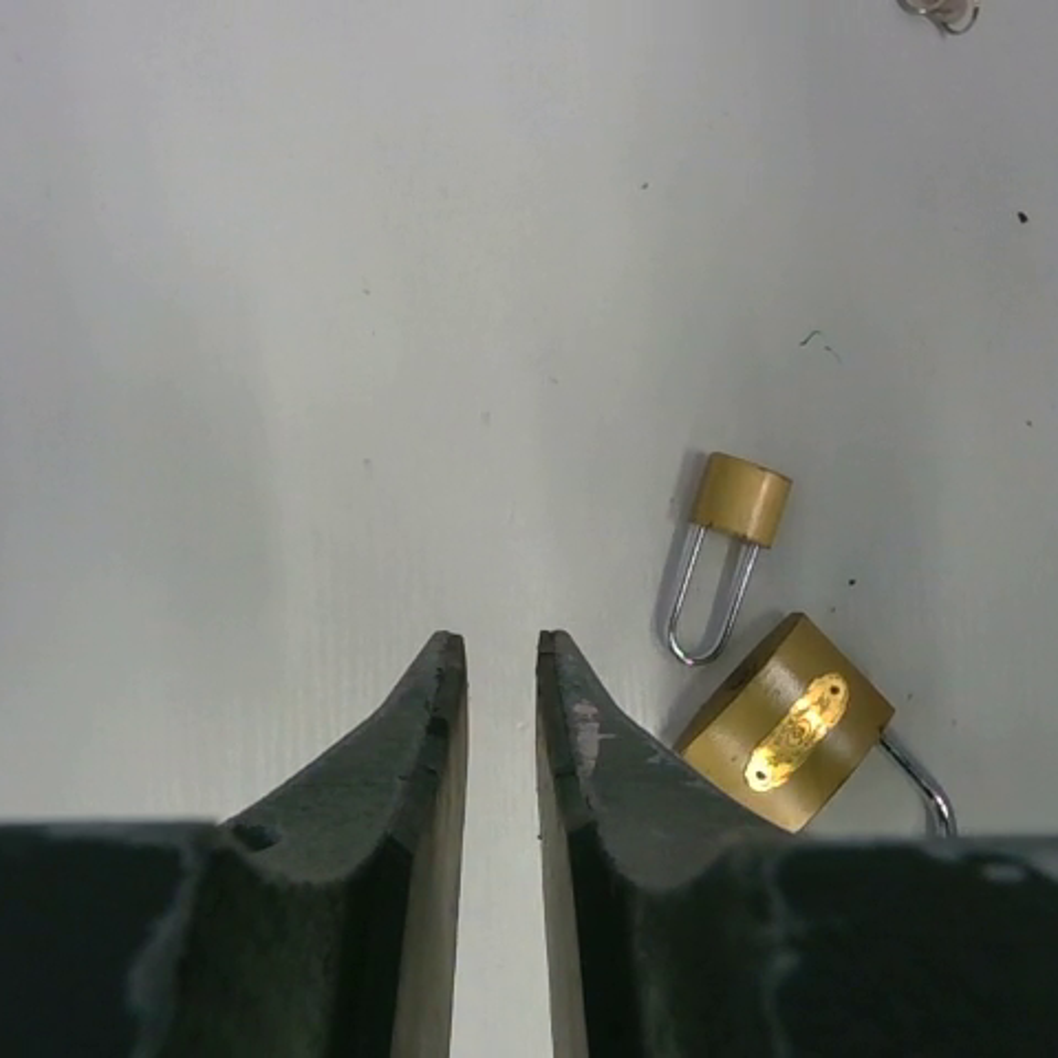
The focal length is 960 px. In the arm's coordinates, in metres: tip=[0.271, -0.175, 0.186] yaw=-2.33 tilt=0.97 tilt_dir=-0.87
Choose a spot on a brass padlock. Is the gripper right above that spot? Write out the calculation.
Brass padlock: at (787, 728)
Where the gripper would land: (422, 626)
Error right in the picture ≈ 0.123 m
Error up in the picture ≈ -0.036 m
Picture right, in the arm's axes = (cos(yaw), sin(yaw)) = (cos(-2.33), sin(-2.33)) = (-0.688, -0.725)
Picture up, in the arm's axes = (-sin(yaw), cos(yaw)) = (0.725, -0.688)
Move = error right · picture right + error up · picture up = 0.123 · (-0.688, -0.725) + (-0.036) · (0.725, -0.688) = (-0.111, -0.064) m
New position = tip + move = (0.271, -0.175) + (-0.111, -0.064) = (0.160, -0.239) m
Length of the move = √((-0.111)² + (-0.064)²) = 0.128 m
Lined up (within 0.02 m)? 0.128 ≥ 0.02, so no
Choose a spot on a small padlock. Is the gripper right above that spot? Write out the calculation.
Small padlock: at (741, 497)
Where the gripper would land: (422, 626)
Error right in the picture ≈ 0.108 m
Error up in the picture ≈ 0.043 m
Picture right, in the arm's axes = (cos(yaw), sin(yaw)) = (cos(-2.33), sin(-2.33)) = (-0.688, -0.725)
Picture up, in the arm's axes = (-sin(yaw), cos(yaw)) = (0.725, -0.688)
Move = error right · picture right + error up · picture up = 0.108 · (-0.688, -0.725) + 0.043 · (0.725, -0.688) = (-0.043, -0.108) m
New position = tip + move = (0.271, -0.175) + (-0.043, -0.108) = (0.228, -0.283) m
Length of the move = √((-0.043)² + (-0.108)²) = 0.116 m
Lined up (within 0.02 m)? 0.116 ≥ 0.02, so no
